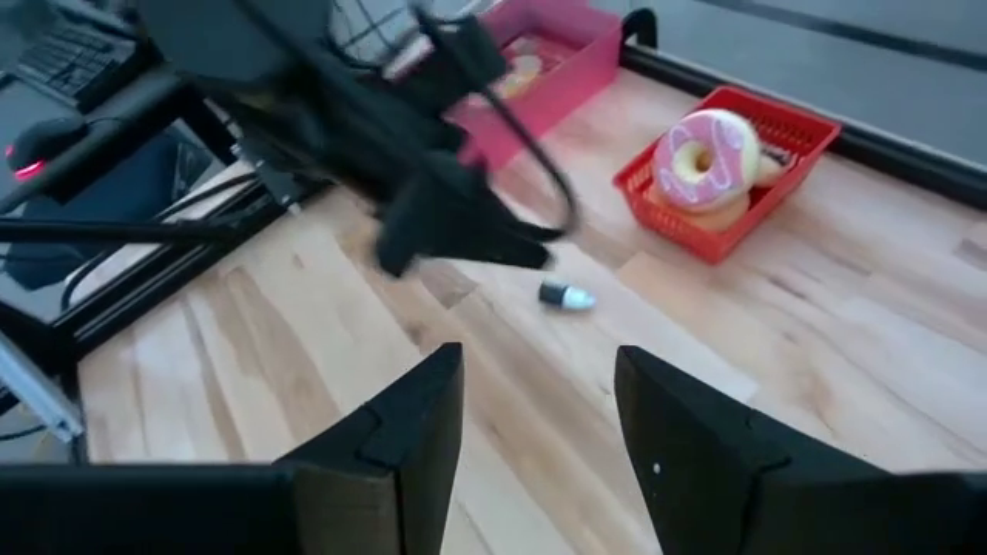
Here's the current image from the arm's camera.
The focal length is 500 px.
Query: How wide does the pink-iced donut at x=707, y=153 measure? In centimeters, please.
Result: 7.8 cm
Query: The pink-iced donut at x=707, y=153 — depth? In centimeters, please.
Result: 40.1 cm
